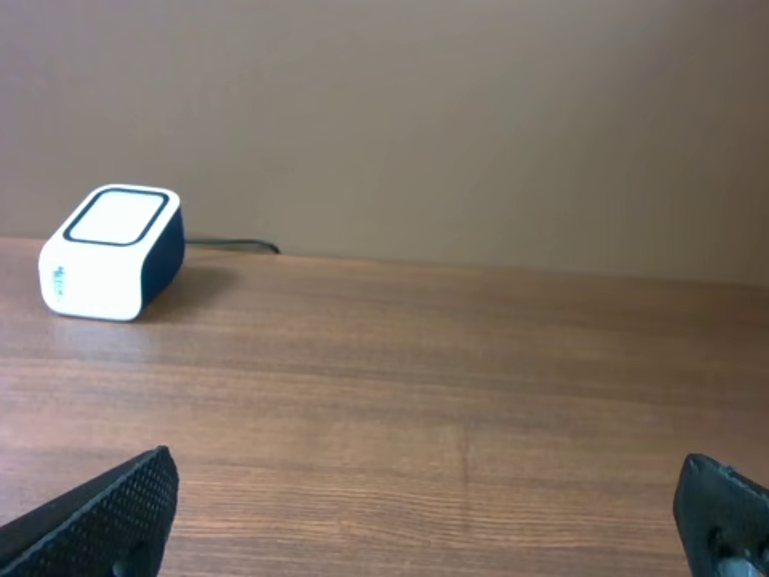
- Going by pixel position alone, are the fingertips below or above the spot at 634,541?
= Above.
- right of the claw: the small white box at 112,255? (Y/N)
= N.
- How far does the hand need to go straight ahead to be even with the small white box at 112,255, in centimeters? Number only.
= 34.0
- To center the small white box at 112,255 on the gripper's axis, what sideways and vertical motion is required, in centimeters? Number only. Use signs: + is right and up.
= -27.1, -8.9
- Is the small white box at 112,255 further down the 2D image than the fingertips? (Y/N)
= N.
